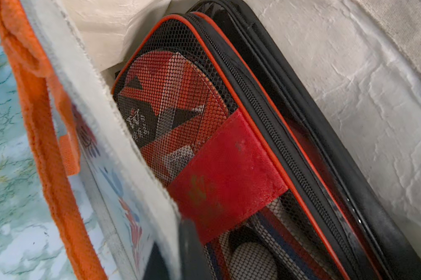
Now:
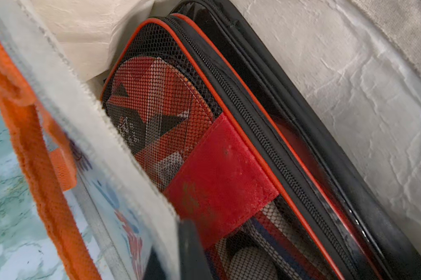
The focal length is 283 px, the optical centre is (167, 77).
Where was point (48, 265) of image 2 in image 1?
[53, 247]
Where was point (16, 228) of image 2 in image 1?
[23, 209]
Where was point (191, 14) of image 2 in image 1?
[209, 14]
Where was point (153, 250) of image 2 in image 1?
on the gripper
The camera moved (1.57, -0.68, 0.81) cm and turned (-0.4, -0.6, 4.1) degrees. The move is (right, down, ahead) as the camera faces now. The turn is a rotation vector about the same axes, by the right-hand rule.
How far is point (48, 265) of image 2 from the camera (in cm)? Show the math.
In image 1: (53, 247)
Lens distortion: small, but non-square pixels can throw off triangulation
Depth by eye ≈ 26.3 cm
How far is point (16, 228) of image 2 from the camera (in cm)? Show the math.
In image 1: (23, 209)
Lens distortion: small, but non-square pixels can throw off triangulation
Depth by eye ≈ 26.6 cm
